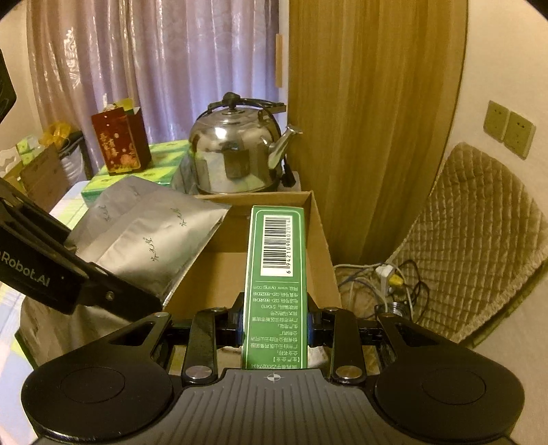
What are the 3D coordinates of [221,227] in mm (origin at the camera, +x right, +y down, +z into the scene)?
(-82, -14, 427)

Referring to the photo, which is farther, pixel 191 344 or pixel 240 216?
pixel 240 216

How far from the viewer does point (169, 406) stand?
44 millimetres

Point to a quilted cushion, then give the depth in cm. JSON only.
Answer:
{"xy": [479, 239], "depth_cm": 42.9}

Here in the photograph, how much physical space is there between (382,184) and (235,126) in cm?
47.2

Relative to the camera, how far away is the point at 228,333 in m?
0.092

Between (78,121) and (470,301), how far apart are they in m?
2.104

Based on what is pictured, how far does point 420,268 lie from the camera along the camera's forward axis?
2.192 feet

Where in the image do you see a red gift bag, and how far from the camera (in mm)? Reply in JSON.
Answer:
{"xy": [120, 140], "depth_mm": 467}

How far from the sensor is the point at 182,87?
121.6 cm

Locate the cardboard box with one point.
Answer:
[319, 233]

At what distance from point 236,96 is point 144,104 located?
1080 millimetres

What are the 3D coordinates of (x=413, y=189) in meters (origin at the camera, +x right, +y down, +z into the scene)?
(0.455, -0.150, 0.719)

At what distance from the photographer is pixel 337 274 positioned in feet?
2.666

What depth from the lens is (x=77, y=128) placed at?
1.244 metres

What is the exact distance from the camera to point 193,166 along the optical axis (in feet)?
1.851

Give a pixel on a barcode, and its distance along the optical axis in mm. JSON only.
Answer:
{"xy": [274, 274], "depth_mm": 108}

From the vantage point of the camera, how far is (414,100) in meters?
0.532

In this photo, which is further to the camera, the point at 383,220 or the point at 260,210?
the point at 383,220

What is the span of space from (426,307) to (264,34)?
4.542 feet

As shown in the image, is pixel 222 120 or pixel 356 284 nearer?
pixel 222 120

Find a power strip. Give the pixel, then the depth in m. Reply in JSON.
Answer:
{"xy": [390, 277], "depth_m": 0.719}
